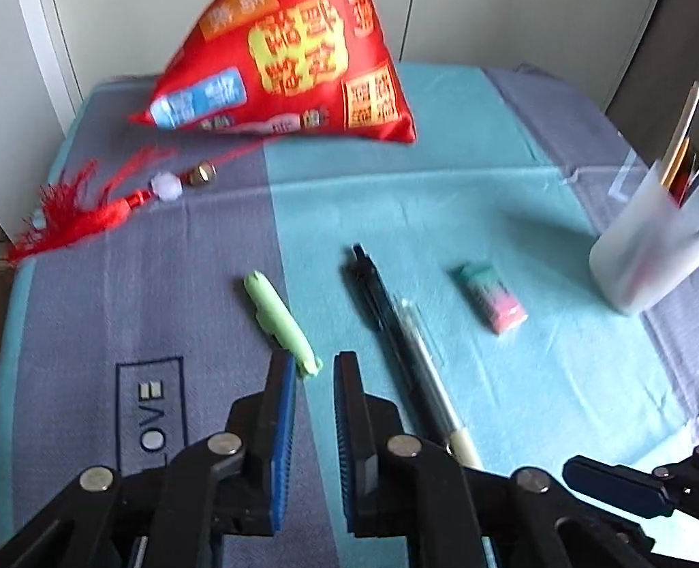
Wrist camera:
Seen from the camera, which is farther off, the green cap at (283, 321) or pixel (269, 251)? I think pixel (269, 251).
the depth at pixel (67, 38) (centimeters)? It's 42.1 cm away.
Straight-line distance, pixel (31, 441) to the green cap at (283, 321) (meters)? Approximately 0.158 m.
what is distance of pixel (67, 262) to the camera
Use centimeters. That's 22.4 cm.
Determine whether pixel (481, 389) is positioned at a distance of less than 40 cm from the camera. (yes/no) Yes
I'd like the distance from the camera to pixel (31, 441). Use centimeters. About 16.4 cm.
